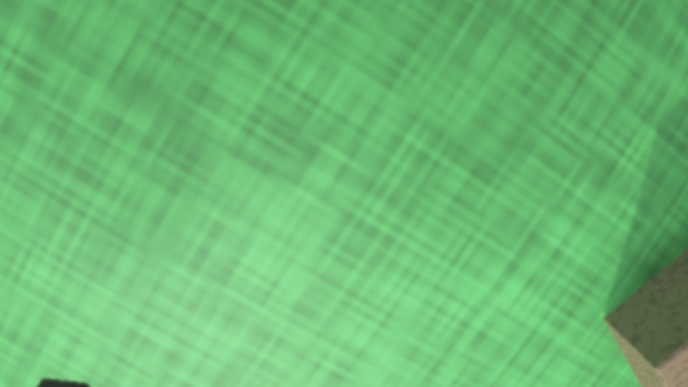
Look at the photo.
Pixel (283, 132) sits 151 mm from the camera.
The z-distance from the camera to pixel (563, 99) is 156 mm.
Seen from the camera, pixel (394, 234) lies at a depth of 160 mm.
Relative to the camera, pixel (160, 130) sits at a depth of 148 mm.
Looking through the camera, pixel (126, 321) is about 159 mm away.
In this image, the depth of pixel (628, 53) is roughly 155 mm.
The distance from the camera to pixel (204, 269) is 157 mm.
